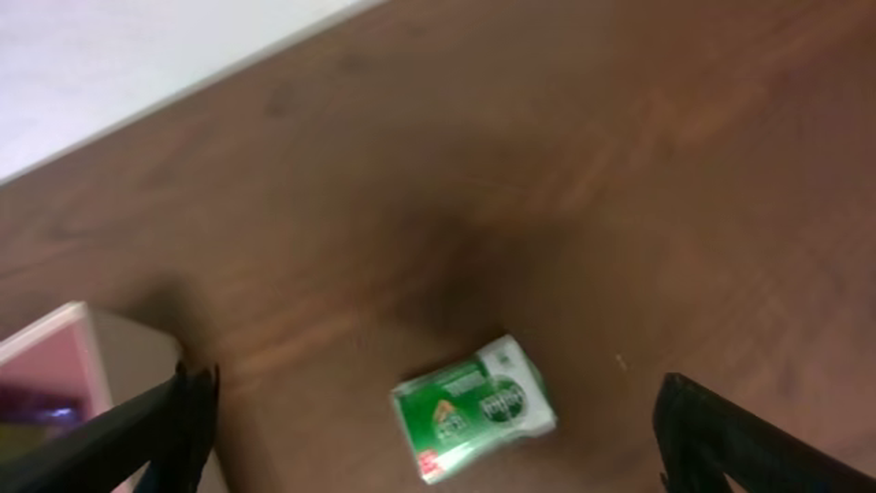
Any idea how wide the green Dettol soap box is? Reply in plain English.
Approximately 0.052m.
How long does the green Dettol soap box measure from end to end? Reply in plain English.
Somewhere around 0.087m.
